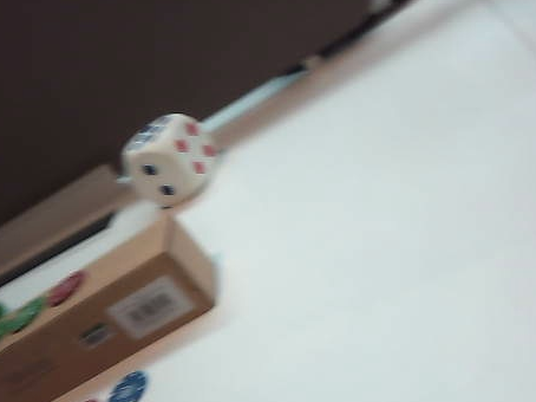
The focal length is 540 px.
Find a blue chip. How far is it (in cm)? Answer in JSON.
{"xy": [126, 394], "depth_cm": 41.8}
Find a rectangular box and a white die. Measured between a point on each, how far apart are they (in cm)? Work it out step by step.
Rectangular box: pixel (152, 283), depth ≈ 42.1 cm
White die: pixel (169, 157), depth ≈ 60.8 cm
Gap across the image ≈ 13.4 cm
Depth gap = 60.8 - 42.1 = 18.7 cm
Straight-line distance = √(gap across the image² + depth gap²) = √(13.4² + 18.7²) = 23.0 cm
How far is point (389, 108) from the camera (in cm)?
51.4
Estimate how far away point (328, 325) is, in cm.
34.4
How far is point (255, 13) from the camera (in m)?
0.671
